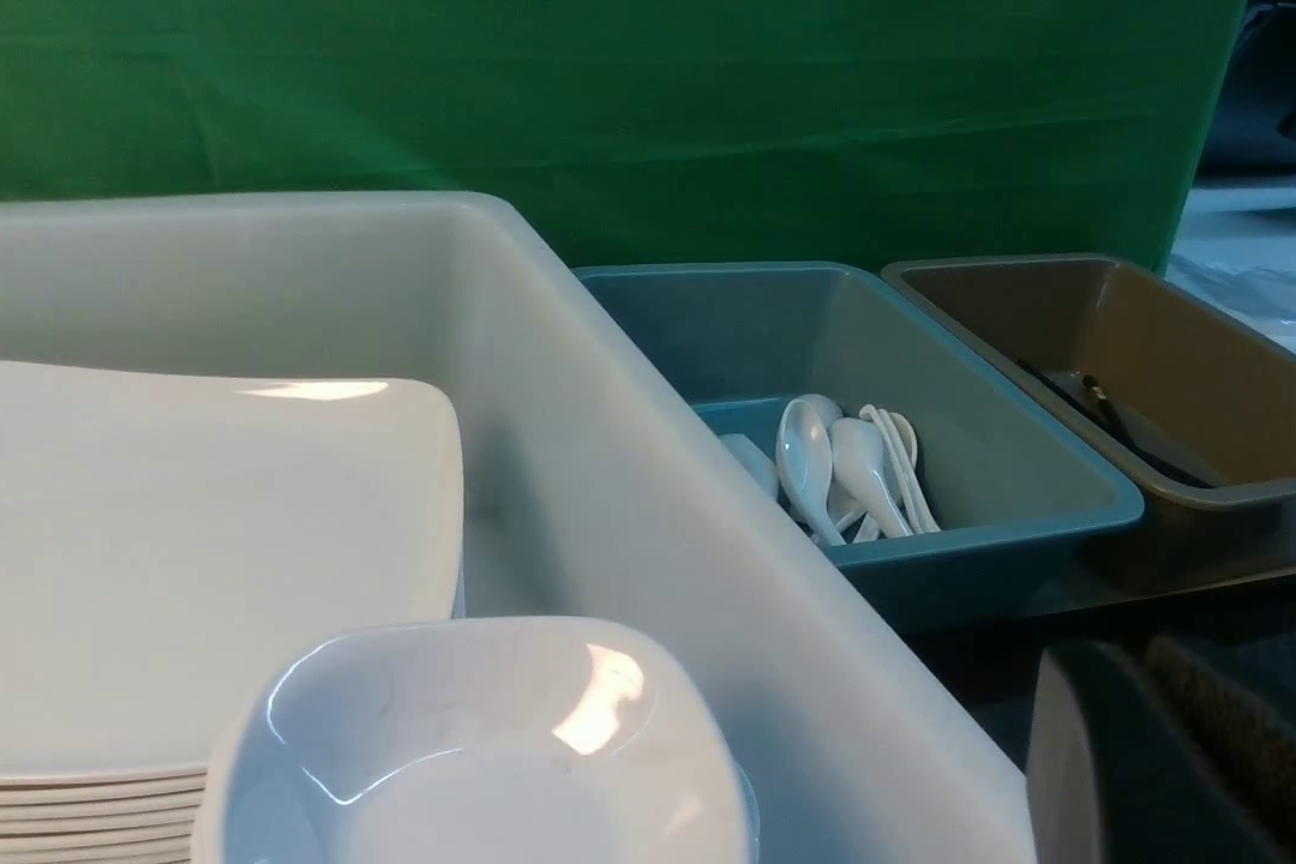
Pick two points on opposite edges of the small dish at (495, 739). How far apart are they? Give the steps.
True span ≈ 12.8 cm
Opposite edges: (223, 741), (724, 741)
Apparent span = 724 - 223 = 501 px
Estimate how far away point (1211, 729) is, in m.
0.098
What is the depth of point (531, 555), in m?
0.534
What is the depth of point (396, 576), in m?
0.434
